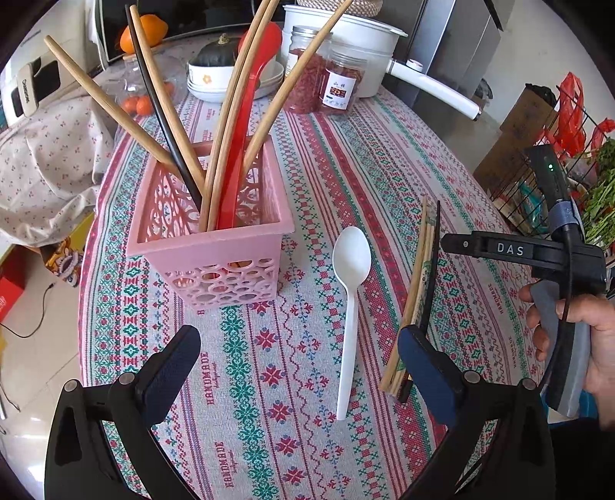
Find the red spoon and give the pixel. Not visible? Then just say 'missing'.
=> (242,127)
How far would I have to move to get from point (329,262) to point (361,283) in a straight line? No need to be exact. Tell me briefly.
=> Measured in 3D, the distance from point (329,262) to point (361,283) is 34 mm.
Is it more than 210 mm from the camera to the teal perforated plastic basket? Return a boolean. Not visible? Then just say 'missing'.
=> missing
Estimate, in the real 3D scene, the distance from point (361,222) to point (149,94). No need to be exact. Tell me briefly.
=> Going straight from point (361,222) to point (149,94) covers 220 mm.
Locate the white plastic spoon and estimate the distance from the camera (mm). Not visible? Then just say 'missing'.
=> (350,303), 180 mm
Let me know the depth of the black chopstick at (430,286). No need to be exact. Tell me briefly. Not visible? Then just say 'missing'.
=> The depth of the black chopstick at (430,286) is 207 mm.
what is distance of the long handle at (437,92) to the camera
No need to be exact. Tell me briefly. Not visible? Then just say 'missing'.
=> In this image, the depth of the long handle at (437,92) is roughly 320 mm.
